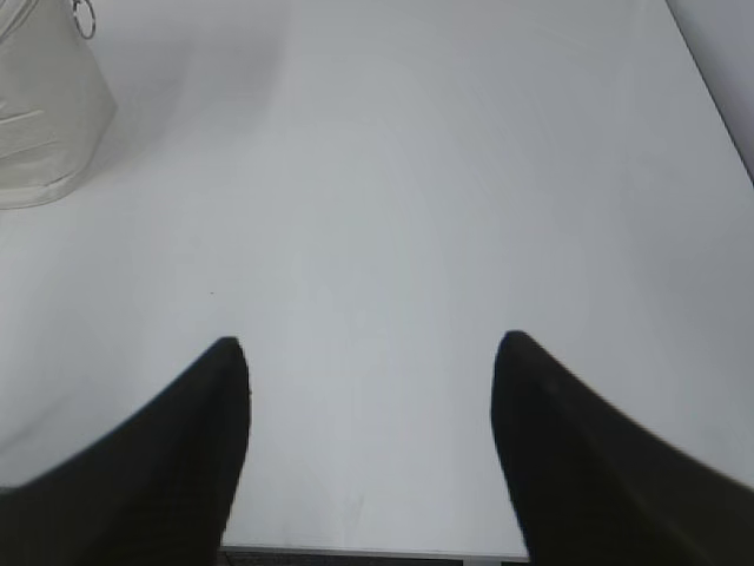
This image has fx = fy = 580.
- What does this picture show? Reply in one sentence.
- It shows a nearly empty pale surface seen past two dark gripper fingers, with a light-coloured object partly visible at the upper left.
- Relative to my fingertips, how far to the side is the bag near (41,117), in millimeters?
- Left: 209 mm.
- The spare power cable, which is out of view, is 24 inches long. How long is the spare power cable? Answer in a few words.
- 24 inches
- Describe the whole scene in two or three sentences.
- A mostly bare, pale surface fills the view, with a few tiny dark specks on it. Part of a light-coloured object with a metal ring shows in the top left corner. Two dark, blurry gripper fingers reach in from the bottom corners.
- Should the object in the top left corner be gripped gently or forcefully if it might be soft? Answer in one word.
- Gently
